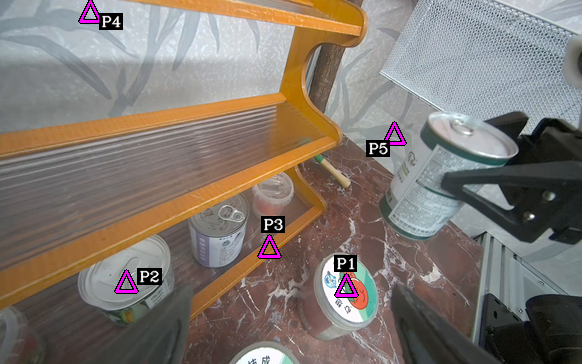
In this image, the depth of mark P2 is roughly 203 millimeters.
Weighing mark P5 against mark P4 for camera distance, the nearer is mark P4.
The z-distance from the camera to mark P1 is 259 millimeters.
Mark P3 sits 330 millimeters from the camera.
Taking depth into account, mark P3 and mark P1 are 129 millimeters apart.
